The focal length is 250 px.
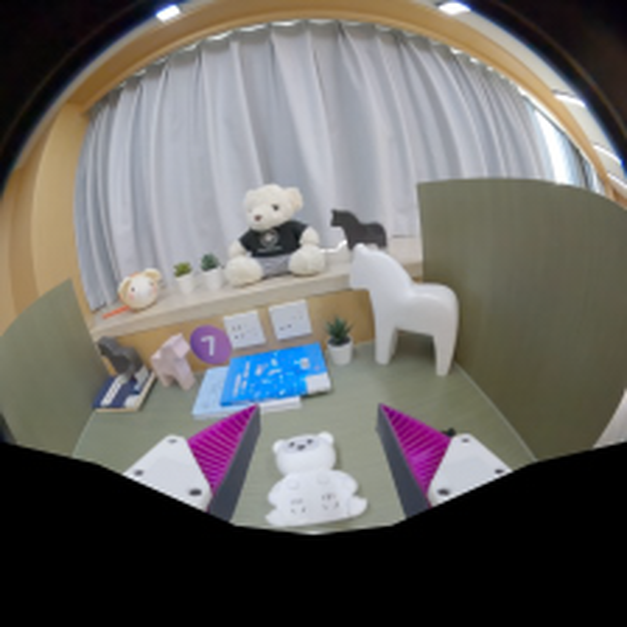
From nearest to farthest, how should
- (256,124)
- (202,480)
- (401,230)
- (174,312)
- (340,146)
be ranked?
(202,480) → (174,312) → (256,124) → (340,146) → (401,230)

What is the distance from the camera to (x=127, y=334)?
552mm

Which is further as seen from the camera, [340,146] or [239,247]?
[340,146]

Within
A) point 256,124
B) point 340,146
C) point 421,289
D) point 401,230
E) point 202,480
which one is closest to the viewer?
point 202,480

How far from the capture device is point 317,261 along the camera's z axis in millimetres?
555

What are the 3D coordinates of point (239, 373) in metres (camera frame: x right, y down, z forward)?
(-0.175, 0.143, 0.544)

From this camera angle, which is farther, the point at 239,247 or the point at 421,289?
the point at 239,247

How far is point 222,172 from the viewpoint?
0.77 metres

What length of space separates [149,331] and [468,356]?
77.8 centimetres

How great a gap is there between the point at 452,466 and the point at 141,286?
760 mm

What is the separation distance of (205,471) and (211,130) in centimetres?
105.3

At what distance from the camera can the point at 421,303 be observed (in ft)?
1.39

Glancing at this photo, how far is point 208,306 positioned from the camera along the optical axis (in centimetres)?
55.1

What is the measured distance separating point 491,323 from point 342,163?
2.834 ft

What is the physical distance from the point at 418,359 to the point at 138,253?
3.610 feet

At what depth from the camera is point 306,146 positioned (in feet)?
2.41

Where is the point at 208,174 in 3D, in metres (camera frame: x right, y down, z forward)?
(-0.440, -0.575, 0.835)

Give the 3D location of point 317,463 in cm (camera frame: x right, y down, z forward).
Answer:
(0.5, 20.4, 28.8)

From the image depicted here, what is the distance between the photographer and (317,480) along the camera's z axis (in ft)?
0.88

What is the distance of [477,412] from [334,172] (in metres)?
0.86

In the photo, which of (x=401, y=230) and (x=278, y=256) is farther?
(x=401, y=230)

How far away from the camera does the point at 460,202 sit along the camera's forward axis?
34.8cm

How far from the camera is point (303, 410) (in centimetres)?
45.1
